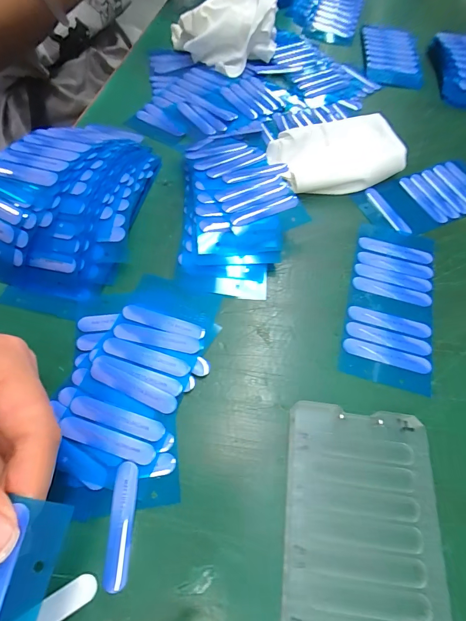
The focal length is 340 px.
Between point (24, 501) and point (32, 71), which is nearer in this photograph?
point (24, 501)

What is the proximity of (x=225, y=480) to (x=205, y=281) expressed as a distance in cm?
11.8

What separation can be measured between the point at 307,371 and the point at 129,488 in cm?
11.2

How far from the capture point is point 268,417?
7.32 inches

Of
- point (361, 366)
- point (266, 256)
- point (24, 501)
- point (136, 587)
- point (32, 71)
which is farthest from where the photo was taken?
point (32, 71)

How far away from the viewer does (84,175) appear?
0.705 feet

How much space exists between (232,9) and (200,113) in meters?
0.12

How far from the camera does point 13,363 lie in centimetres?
13.5

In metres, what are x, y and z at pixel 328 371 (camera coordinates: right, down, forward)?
(0.056, 0.036, 0.200)

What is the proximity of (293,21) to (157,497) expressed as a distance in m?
0.51

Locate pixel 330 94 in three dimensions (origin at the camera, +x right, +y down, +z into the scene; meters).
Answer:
(0.098, -0.216, 0.338)

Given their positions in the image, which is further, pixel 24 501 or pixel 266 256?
pixel 266 256

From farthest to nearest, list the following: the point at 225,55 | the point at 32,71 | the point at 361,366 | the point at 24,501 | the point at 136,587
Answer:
the point at 32,71 → the point at 225,55 → the point at 361,366 → the point at 136,587 → the point at 24,501

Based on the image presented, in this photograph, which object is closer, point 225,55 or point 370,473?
point 370,473

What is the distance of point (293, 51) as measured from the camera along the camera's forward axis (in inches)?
14.39

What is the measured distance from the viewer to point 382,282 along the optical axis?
0.23m

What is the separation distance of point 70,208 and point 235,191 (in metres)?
0.11

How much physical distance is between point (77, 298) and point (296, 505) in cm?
17.1

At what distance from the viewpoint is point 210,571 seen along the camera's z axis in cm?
15.3

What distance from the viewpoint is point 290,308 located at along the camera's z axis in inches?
8.56

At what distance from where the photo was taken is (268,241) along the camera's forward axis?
0.23 metres

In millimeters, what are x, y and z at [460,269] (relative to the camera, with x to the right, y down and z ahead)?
(161, -29, 239)

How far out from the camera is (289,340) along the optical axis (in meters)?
0.21
